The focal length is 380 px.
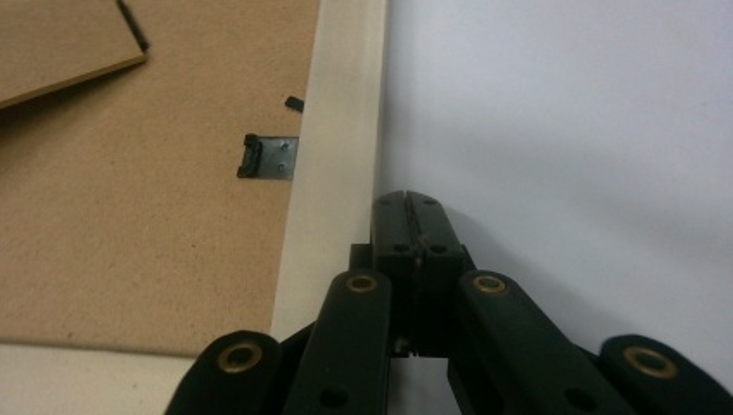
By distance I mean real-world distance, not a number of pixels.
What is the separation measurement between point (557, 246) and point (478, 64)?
0.073 meters

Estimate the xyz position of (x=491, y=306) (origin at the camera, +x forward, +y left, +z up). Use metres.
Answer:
(0.065, -0.022, -0.017)

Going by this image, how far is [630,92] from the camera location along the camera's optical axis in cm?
13.0

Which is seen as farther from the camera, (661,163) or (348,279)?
(661,163)

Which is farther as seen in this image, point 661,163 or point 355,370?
point 661,163

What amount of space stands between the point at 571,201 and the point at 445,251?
0.064 m

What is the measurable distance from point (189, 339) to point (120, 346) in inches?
0.99

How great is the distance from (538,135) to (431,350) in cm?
8.6

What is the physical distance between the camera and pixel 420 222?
88mm

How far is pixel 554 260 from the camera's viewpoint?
113mm

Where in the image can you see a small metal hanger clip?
(270, 158)

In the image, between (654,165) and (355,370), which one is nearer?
(355,370)

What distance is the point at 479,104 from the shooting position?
13.6 cm

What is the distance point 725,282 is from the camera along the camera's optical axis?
4.15 inches

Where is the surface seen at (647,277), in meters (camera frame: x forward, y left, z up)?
(0.108, -0.082, -0.020)

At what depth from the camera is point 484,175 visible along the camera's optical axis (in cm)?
12.6

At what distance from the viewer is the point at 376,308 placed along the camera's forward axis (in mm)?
65

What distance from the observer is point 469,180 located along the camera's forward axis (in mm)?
126
